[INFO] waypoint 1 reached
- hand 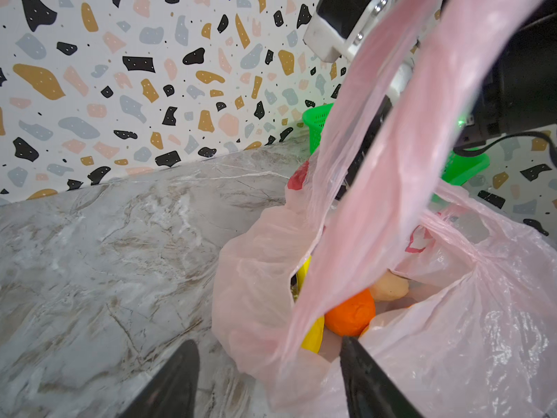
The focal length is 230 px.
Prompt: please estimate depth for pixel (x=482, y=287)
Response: 20.6 cm

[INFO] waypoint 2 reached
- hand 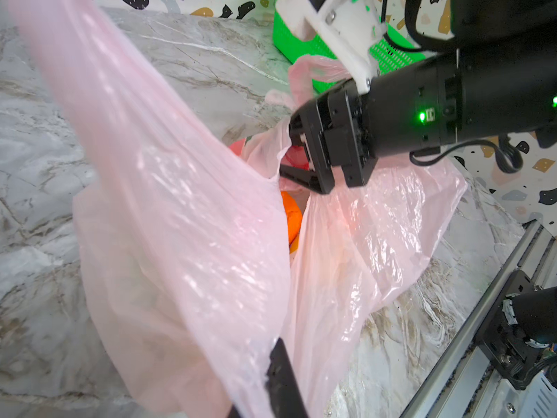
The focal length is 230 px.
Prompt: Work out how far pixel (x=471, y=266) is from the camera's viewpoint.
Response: 39.6 cm

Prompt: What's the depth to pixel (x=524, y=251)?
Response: 47.1 cm

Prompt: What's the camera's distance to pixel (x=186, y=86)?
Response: 38.1 cm

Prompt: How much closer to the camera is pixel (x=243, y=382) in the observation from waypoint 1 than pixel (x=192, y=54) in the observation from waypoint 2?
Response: 16.4 cm

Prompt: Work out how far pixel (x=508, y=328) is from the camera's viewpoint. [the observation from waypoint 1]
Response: 19.4 cm

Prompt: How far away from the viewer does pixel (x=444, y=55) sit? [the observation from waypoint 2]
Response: 15.3 cm

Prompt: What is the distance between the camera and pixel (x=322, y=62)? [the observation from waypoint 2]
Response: 21.9 cm

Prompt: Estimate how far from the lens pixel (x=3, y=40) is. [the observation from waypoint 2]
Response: 30.7 cm

